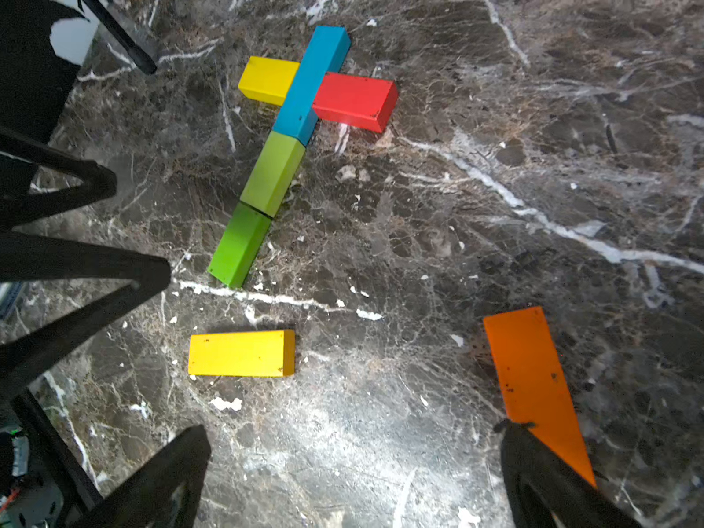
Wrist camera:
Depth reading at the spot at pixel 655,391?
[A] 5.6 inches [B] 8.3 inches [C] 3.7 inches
A

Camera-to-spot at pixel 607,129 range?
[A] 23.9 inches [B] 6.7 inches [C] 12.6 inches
B

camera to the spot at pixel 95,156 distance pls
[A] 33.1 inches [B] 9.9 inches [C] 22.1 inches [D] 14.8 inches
D

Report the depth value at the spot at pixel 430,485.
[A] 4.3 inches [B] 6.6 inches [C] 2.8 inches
B

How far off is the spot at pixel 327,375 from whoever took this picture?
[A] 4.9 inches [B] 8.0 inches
B

